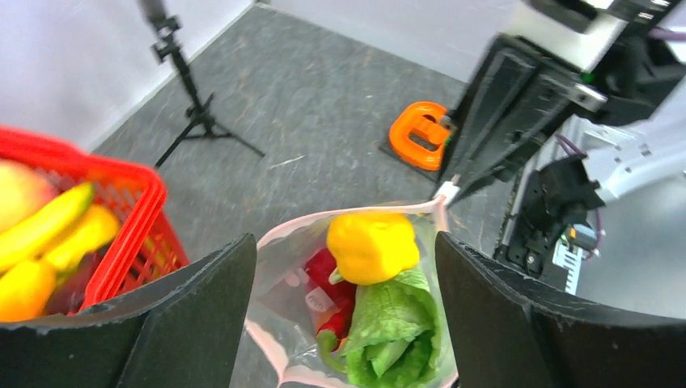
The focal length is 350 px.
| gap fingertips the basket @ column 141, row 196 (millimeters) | 253 |
